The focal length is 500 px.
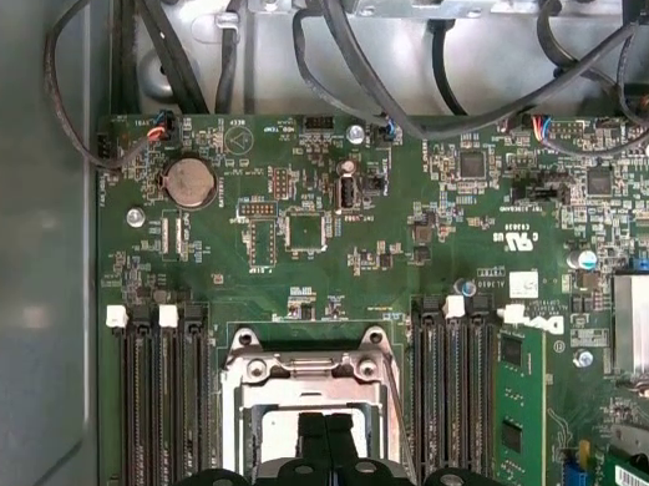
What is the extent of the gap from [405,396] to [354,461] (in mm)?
101

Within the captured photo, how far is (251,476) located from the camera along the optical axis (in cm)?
20.7

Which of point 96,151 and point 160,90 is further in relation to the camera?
point 160,90

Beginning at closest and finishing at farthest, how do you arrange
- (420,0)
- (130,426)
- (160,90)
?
(420,0), (130,426), (160,90)

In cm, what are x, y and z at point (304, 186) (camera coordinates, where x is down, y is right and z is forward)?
(-2.4, -0.9, 21.3)

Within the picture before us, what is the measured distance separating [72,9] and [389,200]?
0.143 meters

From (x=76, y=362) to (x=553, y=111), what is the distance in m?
0.238

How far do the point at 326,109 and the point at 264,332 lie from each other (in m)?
0.105

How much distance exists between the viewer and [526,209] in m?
0.223

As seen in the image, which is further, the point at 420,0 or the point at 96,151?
the point at 96,151

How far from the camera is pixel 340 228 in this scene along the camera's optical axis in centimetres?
21.5

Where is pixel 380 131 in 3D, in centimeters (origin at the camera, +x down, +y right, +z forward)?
(-4.5, 2.3, 20.2)

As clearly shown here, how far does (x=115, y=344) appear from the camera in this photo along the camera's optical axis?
20.3 centimetres

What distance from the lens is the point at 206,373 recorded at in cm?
20.5

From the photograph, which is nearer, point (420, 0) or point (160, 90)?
point (420, 0)

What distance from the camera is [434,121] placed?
21.9 cm

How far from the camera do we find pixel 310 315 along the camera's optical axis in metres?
0.212

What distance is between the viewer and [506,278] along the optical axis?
0.221m

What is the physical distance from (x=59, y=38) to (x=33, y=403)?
12.8 centimetres

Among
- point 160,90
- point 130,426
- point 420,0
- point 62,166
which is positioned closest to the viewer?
point 420,0

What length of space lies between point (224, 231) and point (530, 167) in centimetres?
13.7

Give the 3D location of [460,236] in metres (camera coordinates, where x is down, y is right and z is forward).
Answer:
(-0.003, 0.059, 0.219)

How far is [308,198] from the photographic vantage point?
0.214m
